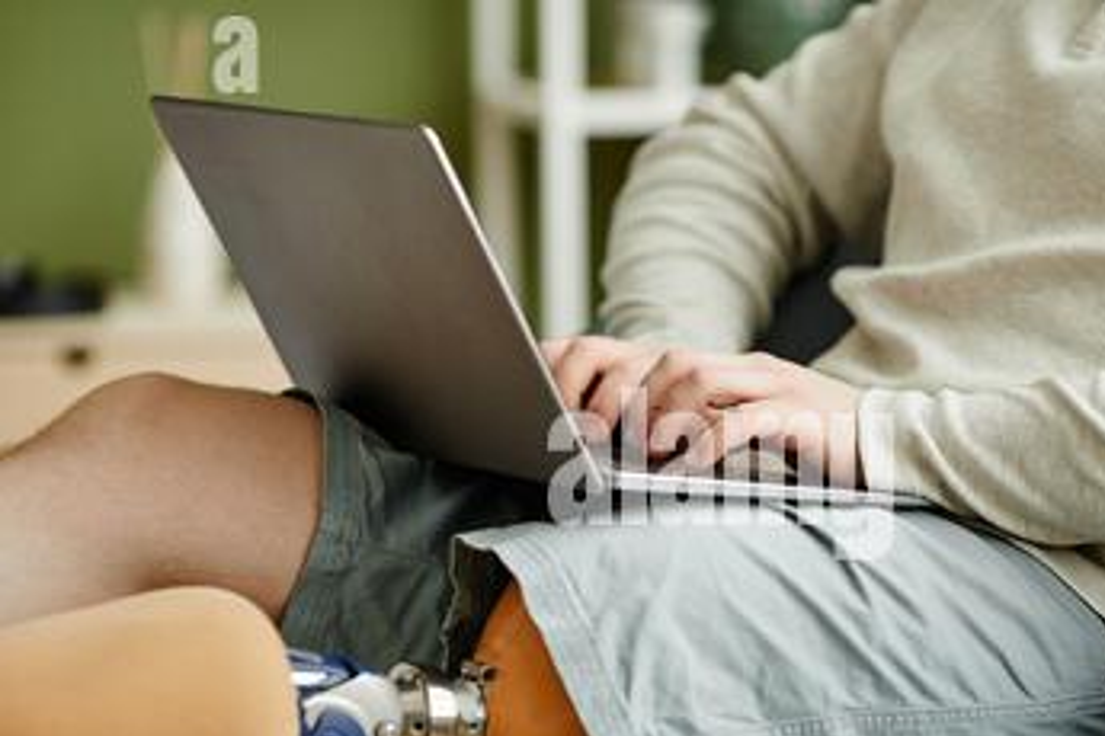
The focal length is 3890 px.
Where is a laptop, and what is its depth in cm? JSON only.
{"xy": [401, 296], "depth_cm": 198.0}
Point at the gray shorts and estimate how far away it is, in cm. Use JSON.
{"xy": [741, 651], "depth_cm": 190.3}
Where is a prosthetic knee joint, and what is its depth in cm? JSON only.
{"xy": [379, 728], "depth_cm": 182.9}
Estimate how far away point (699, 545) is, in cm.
192.0
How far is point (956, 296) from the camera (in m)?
2.183
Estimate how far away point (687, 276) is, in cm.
238.1
